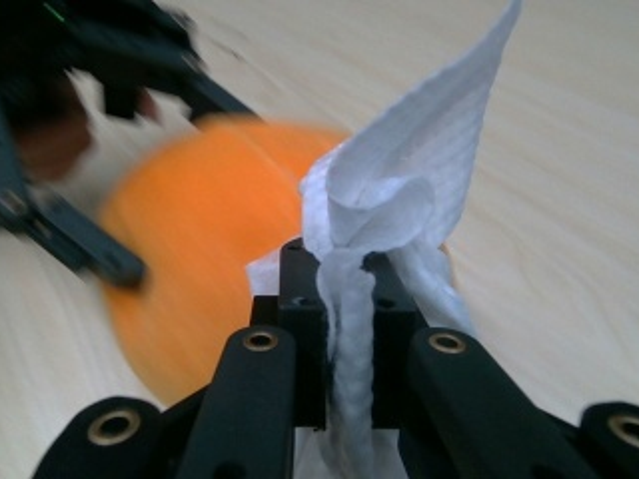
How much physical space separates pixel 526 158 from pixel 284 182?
20.7 cm

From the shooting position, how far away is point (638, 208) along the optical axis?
0.245 meters

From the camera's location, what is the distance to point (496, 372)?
0.064 metres

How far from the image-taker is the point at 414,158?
0.326ft

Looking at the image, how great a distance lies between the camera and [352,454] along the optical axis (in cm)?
7.7

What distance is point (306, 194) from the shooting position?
10.2 cm

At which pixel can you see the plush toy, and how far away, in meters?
(202, 240), 0.134 meters

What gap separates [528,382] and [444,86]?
0.475 feet

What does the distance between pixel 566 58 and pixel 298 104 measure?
206 mm

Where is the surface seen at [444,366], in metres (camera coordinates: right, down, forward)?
(0.018, 0.018, 0.065)

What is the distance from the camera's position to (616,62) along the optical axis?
33.7 centimetres

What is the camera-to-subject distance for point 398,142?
9.7cm

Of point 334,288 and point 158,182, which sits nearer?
point 334,288

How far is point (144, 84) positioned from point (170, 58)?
0.060ft

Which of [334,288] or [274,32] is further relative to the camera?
[274,32]

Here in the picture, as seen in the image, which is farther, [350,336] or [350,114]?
[350,114]

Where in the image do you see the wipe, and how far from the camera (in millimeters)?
(392, 200), 97 millimeters

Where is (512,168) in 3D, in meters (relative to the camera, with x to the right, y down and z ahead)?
(0.114, -0.042, 0.268)

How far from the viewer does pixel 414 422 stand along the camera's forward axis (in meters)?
0.069
